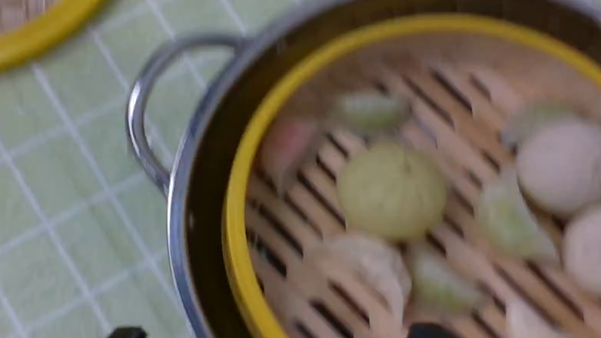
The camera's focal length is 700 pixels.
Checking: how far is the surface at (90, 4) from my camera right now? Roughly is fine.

418 millimetres

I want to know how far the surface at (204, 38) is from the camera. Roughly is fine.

372 millimetres

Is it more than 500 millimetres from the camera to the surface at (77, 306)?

No

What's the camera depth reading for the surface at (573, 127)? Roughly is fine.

337 millimetres

